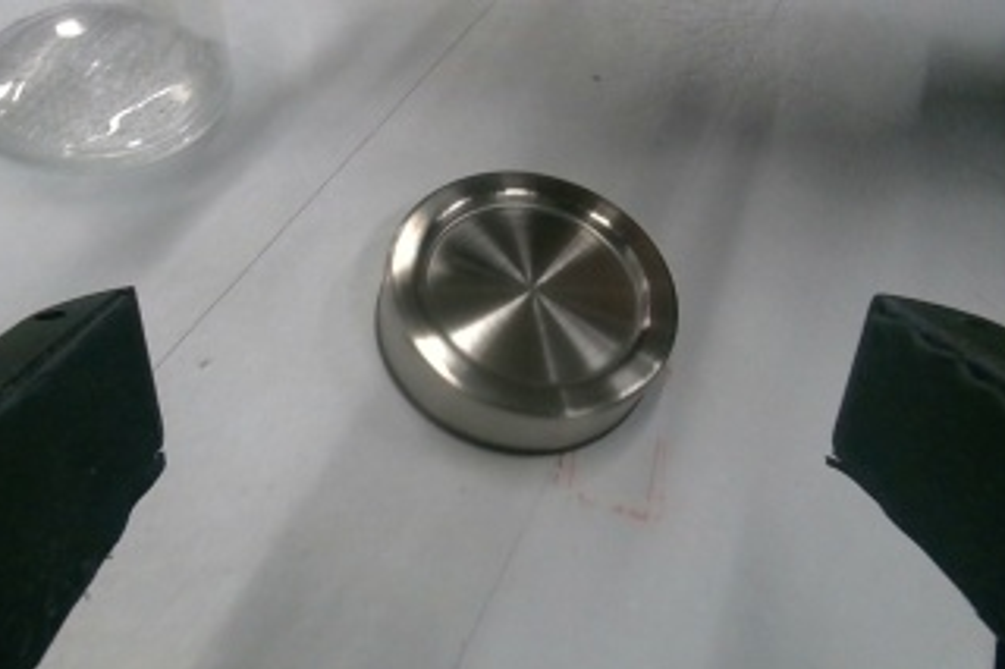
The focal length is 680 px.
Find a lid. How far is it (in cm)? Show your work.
Location: (529, 309)
Edge pixels: (388, 267), (665, 359)
Size in pixels = sqrt((665 - 388)^2 + (359 - 267)^2) = 292 px
Real size: about 6.7 cm
Depth = focal length * real size / size in pixels = 680 * 6.7 / 292 = 15.6 cm
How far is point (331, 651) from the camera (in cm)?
13.3
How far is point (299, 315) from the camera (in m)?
0.168
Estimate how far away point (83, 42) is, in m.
0.206
